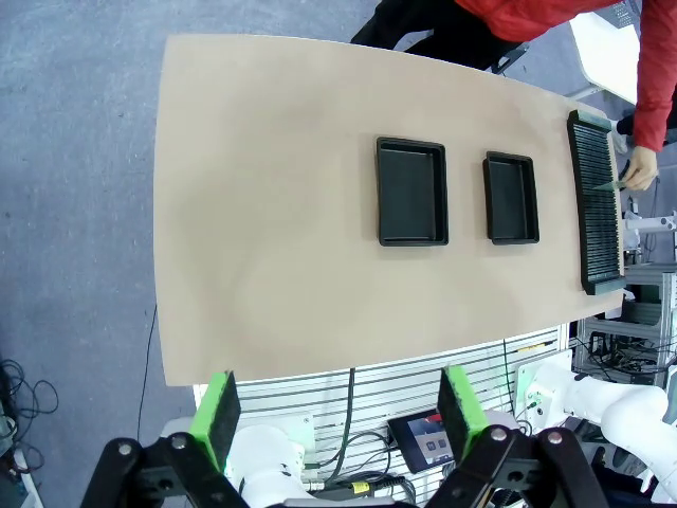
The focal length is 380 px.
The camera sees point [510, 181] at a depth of 30 in.
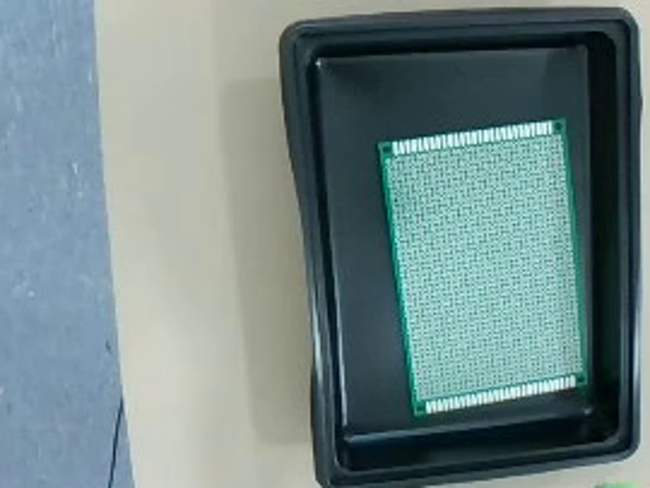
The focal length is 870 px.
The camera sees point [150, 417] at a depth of 14 in.
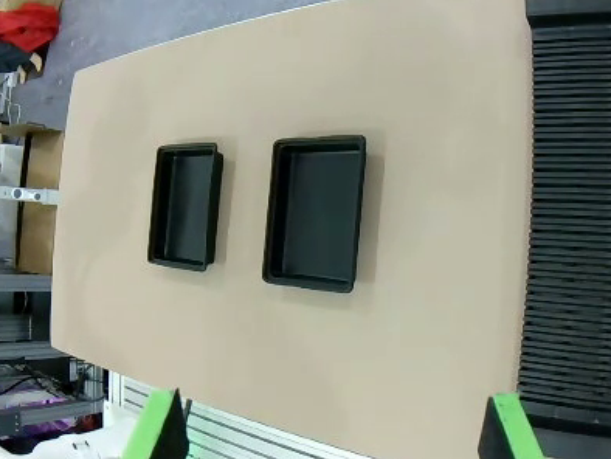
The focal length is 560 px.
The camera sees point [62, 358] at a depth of 96 in.
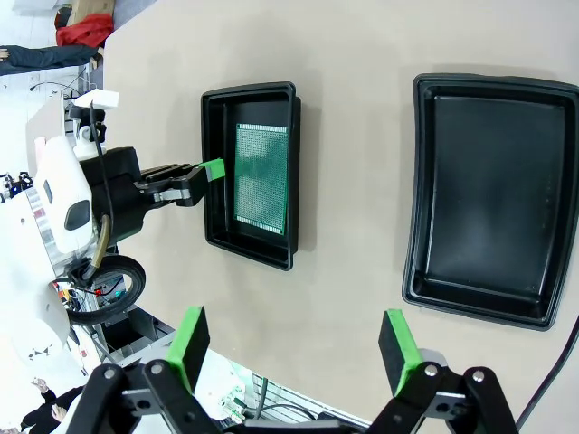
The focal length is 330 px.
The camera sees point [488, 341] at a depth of 10 in.
